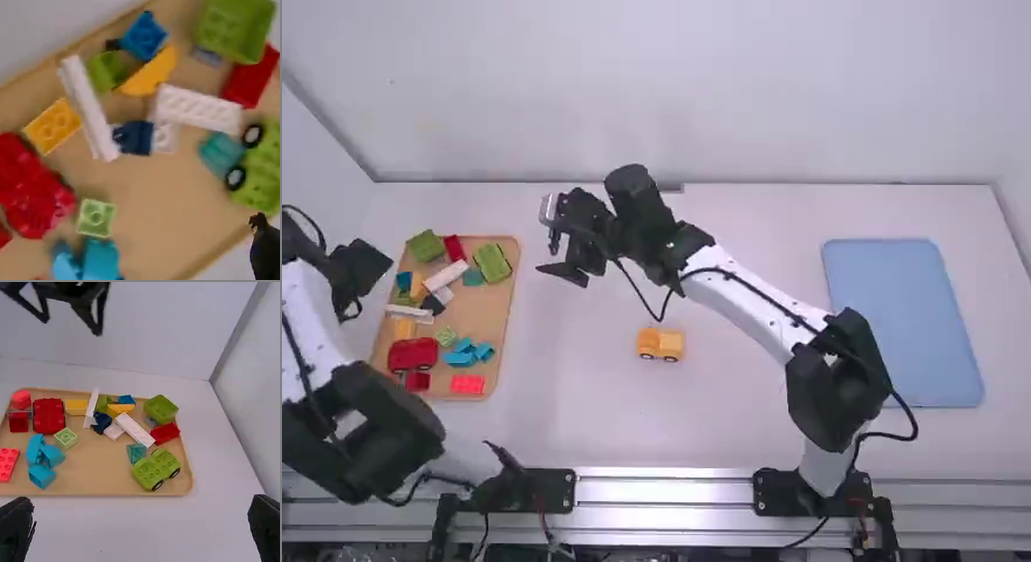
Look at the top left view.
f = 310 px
Projected onto the approach axis, the distance from the fingertips to the yellow brick near (x=52, y=126) comes to 0.19 meters.
The left/right gap between the gripper fingers and the yellow brick near (x=52, y=126) measures 0.04 meters to the left.
